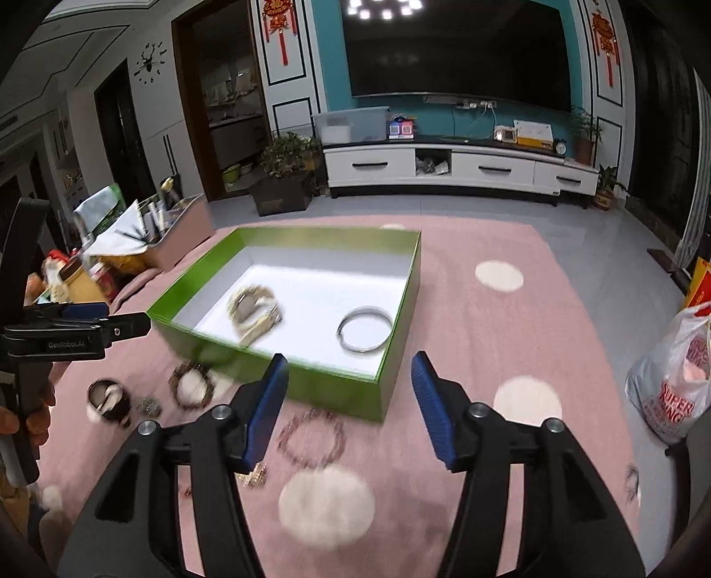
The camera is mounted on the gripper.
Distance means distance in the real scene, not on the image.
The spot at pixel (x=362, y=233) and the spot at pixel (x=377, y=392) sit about 213 millimeters from each other.
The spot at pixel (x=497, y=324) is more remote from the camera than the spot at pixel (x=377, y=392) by 102 millimeters.
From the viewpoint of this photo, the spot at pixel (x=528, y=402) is 195 millimeters away.
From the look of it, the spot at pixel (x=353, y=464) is 183 millimeters from the camera.
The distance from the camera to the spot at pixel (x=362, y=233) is 334 millimeters.
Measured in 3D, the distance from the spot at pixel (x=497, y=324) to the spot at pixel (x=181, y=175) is 3088 millimeters.
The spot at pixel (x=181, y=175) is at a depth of 2311 millimeters.
